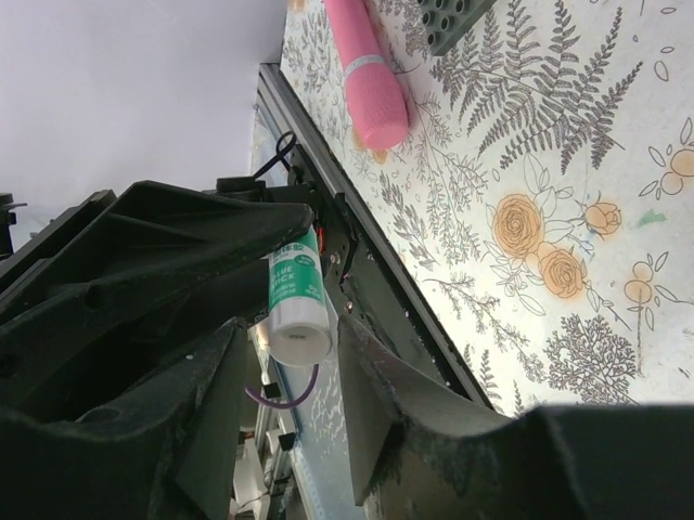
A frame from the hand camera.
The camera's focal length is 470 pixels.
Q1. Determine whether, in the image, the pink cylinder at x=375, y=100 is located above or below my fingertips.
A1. Above.

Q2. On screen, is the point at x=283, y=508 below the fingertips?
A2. Yes.

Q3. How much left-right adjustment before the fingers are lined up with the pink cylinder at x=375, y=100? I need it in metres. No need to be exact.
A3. 0.06 m to the right.

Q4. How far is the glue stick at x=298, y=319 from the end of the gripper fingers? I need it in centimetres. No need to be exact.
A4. 1 cm.

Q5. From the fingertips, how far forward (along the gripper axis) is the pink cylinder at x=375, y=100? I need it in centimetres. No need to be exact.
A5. 25 cm.

